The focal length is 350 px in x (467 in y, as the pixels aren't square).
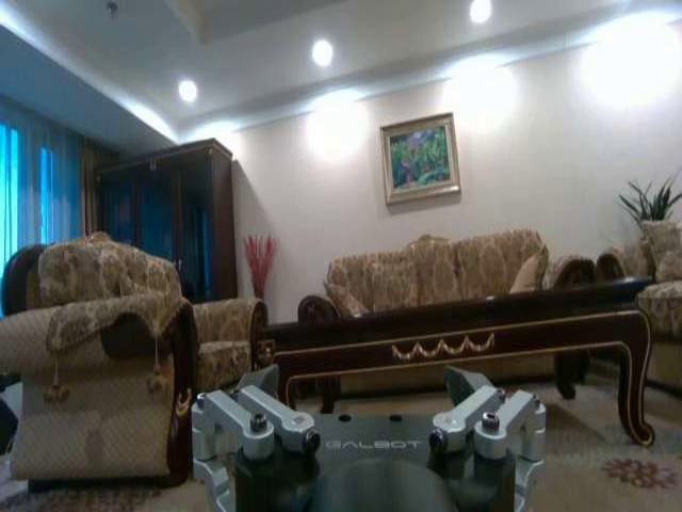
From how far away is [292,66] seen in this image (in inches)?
144.16

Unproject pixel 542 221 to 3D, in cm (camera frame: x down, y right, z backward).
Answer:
(-29.7, 196.2, -340.1)

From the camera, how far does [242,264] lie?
4017 millimetres

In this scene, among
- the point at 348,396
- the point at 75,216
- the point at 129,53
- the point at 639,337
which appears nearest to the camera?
the point at 639,337

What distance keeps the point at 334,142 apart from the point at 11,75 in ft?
9.576

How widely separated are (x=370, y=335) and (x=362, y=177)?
2391mm

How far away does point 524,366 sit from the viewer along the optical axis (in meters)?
2.411

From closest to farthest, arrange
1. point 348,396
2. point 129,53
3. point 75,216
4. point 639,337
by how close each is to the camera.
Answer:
1. point 639,337
2. point 348,396
3. point 129,53
4. point 75,216

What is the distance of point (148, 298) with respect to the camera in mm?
1529

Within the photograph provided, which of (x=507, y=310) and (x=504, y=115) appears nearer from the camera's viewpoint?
(x=507, y=310)

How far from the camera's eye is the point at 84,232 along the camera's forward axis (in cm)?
377.1

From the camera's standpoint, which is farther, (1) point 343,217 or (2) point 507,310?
(1) point 343,217

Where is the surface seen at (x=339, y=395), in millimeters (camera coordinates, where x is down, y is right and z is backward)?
(804, -42, -2770)

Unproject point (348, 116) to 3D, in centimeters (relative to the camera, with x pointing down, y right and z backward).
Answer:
(-122.2, 4.9, -389.4)

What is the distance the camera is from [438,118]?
3656 millimetres

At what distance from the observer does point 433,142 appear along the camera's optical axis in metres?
3.661

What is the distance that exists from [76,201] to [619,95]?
18.955 ft

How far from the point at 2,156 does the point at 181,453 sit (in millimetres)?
3315

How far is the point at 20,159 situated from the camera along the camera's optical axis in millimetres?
3407

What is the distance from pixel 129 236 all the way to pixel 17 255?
2317 mm

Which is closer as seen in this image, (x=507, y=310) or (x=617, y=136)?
(x=507, y=310)

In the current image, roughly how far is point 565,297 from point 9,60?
4.139m

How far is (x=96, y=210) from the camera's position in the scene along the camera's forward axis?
12.948ft
